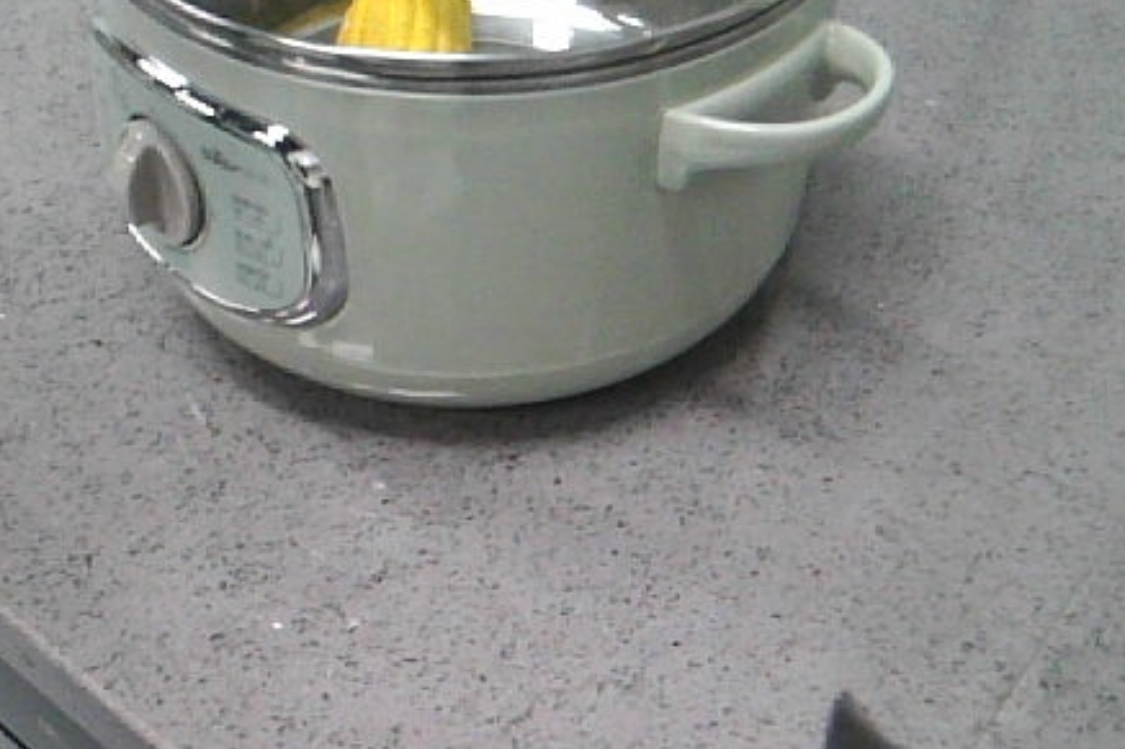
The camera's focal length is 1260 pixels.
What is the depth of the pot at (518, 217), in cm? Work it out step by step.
Actual size ≈ 20.2 cm
Edges: (111, 157), (822, 157)
Size in pixels = 822 − 111 = 711 px
Distance = focal length × actual size ÷ size in pixels = 1260 × 20.2 ÷ 711 = 35.8 cm
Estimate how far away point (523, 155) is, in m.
0.34
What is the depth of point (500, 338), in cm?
38.6
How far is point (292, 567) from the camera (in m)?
0.40
